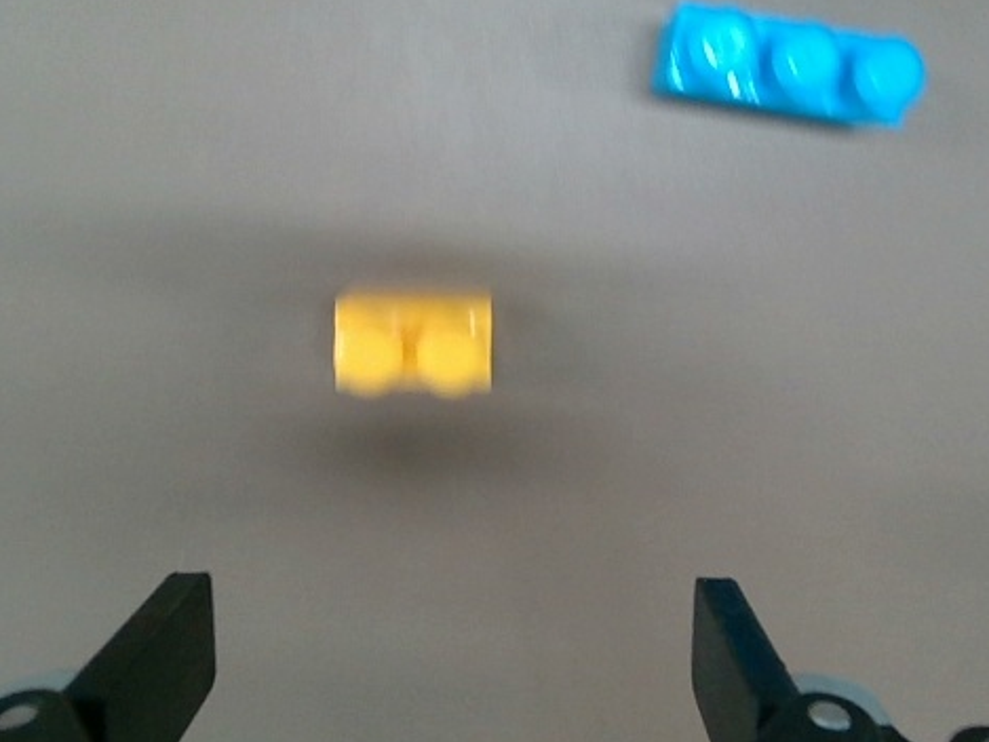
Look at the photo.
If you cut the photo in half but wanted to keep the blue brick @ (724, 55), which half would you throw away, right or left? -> left
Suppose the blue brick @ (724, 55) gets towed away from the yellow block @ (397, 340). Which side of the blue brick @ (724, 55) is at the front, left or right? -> right
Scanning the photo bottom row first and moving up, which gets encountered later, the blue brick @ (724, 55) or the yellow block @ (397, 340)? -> the blue brick
